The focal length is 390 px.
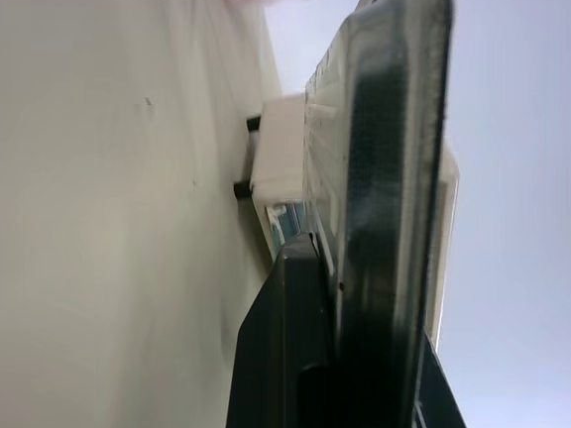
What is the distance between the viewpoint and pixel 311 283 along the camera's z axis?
0.221 ft

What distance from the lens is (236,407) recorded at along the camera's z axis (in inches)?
2.25

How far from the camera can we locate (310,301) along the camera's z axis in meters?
0.065

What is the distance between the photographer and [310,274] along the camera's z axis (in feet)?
0.227

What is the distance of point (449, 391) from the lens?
0.210 feet

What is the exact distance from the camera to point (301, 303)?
2.54 inches

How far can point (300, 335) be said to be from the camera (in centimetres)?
6.1
